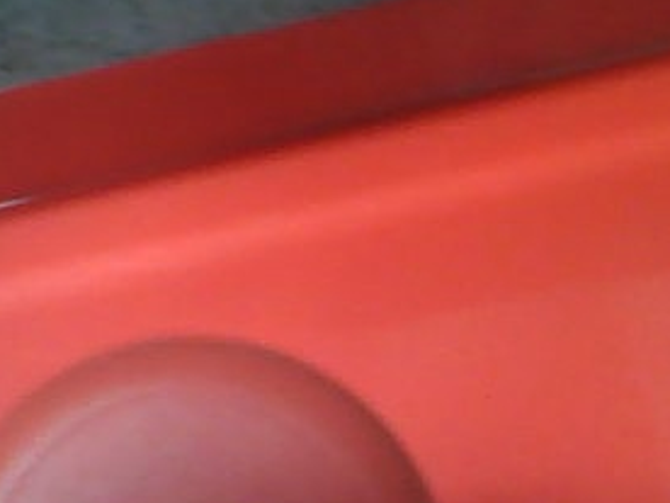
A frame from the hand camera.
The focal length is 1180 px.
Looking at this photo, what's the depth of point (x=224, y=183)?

About 10 inches.

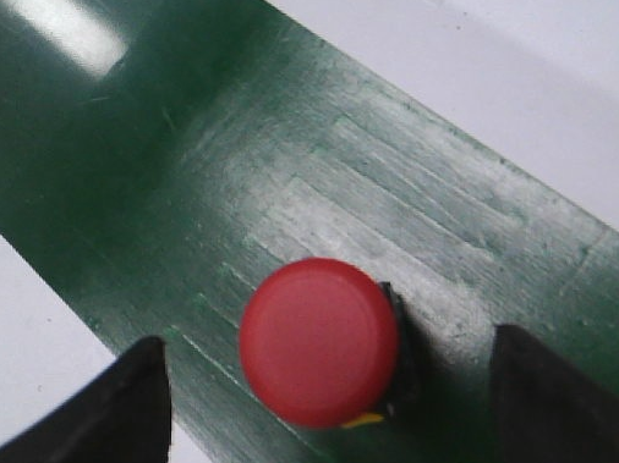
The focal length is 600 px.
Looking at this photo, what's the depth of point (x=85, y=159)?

About 10 inches.

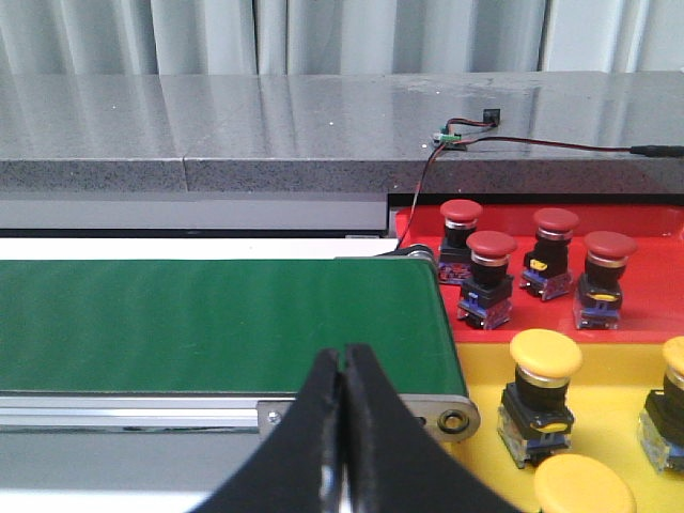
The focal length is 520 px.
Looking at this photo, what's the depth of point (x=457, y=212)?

About 18 inches.

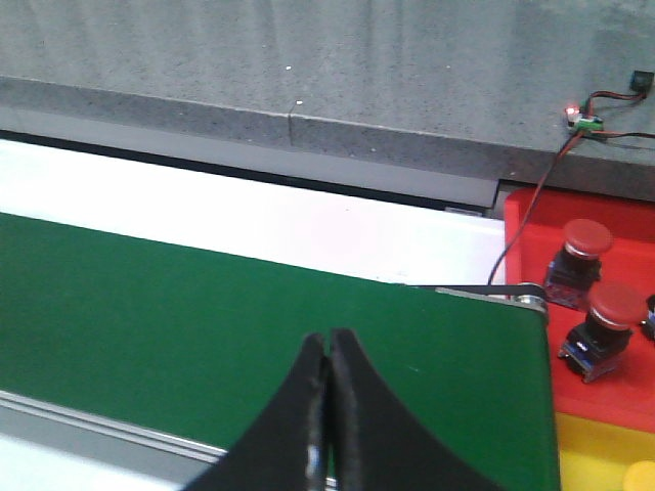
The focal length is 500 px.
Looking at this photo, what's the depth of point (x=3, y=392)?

About 12 inches.

